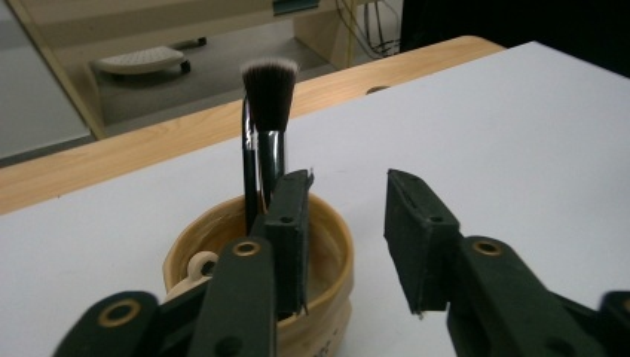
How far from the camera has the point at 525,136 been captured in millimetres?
307

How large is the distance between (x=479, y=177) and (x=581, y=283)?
100 mm

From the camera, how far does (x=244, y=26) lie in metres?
1.290

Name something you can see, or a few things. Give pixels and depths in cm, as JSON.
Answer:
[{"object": "footrest", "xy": [144, 60], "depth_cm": 155.0}, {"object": "tan pot", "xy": [327, 246], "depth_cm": 15.5}]

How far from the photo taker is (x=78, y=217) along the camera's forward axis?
244 mm

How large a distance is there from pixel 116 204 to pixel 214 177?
78 mm

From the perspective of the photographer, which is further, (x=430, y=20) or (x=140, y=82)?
(x=140, y=82)

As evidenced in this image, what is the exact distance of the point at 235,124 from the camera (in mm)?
362

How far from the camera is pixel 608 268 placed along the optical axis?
0.209 meters

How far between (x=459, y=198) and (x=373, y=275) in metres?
0.100

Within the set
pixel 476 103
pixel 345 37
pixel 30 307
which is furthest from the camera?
pixel 345 37

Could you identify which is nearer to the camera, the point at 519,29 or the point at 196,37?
the point at 519,29

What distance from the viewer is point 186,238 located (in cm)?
13.8

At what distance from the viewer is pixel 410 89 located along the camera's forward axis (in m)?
0.370

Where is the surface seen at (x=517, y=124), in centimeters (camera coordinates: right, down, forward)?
(20.3, -5.5, 32.1)

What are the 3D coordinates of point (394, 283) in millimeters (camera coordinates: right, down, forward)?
(50, 66, 204)

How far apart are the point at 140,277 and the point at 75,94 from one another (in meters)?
1.233

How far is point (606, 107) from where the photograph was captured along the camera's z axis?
33.9 cm
